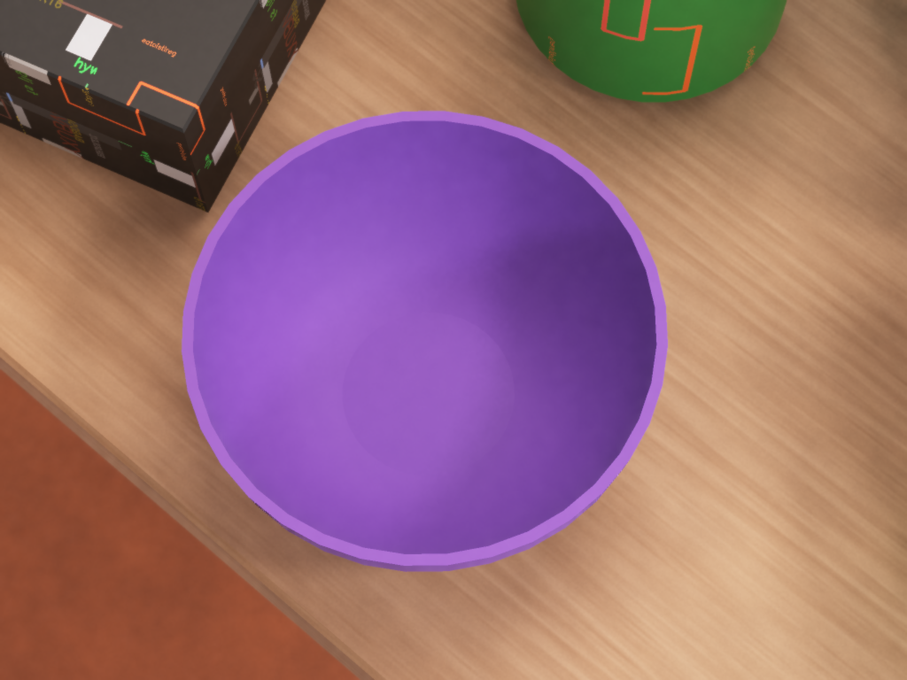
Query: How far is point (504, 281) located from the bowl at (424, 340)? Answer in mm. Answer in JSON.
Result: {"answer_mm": 29}
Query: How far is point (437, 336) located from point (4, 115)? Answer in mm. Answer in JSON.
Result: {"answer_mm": 150}
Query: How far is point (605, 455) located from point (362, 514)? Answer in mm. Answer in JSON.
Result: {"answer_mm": 71}
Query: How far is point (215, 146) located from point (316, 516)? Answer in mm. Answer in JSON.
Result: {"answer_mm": 117}
